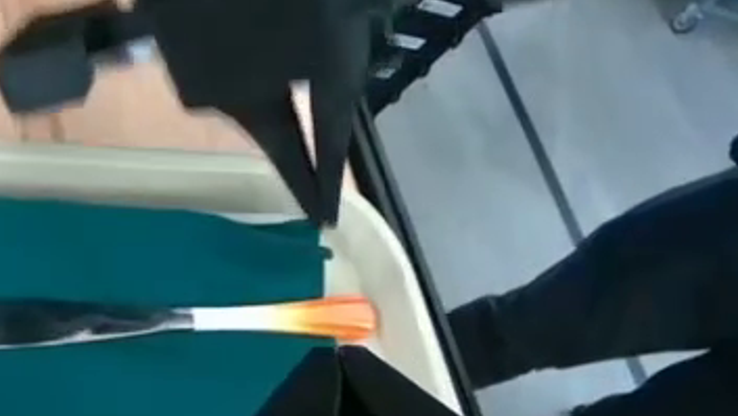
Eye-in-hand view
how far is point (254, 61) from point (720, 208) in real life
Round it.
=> Approx. 74 cm.
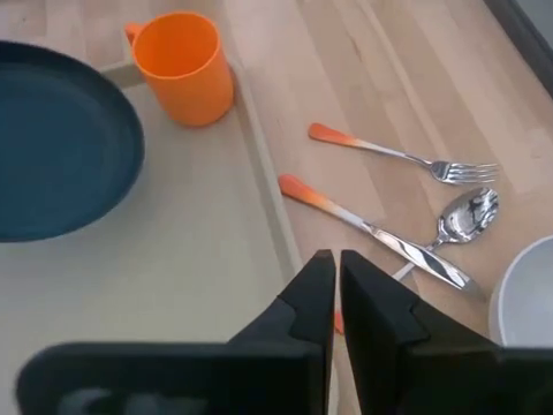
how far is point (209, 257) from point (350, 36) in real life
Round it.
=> Approx. 33 cm.
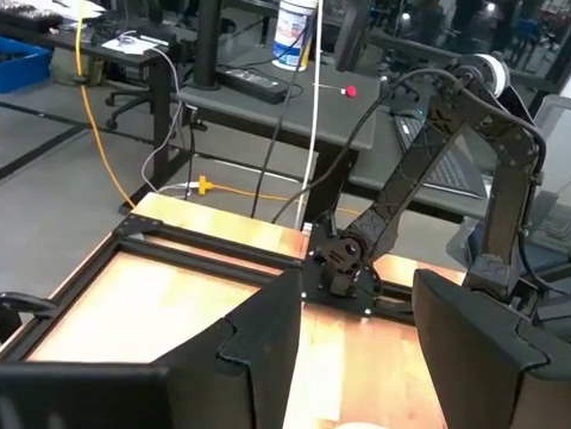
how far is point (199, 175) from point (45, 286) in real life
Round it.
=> Approx. 109 cm.
